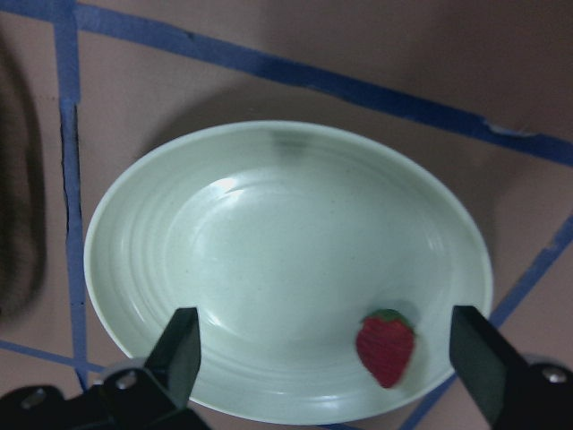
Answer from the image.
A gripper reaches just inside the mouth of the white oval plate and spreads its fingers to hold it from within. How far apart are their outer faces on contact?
19.1 cm

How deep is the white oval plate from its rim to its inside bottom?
2.2 cm

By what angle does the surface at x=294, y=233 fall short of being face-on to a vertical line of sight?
2°

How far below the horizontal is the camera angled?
55°

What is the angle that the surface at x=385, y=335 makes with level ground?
26°

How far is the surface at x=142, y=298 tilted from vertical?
65°

